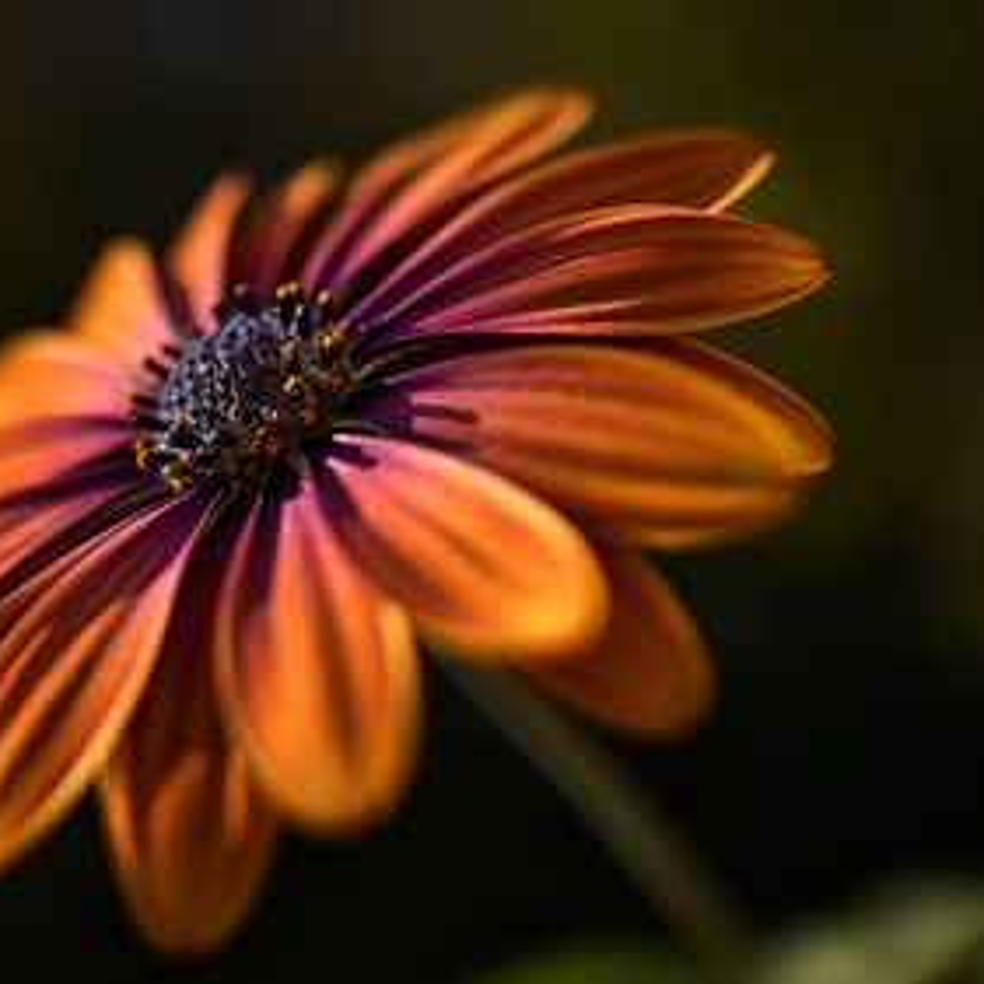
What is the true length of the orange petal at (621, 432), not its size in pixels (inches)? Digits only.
0.9

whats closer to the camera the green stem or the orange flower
orange flower

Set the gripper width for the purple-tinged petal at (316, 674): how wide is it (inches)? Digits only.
0.4

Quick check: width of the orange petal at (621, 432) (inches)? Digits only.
0.4

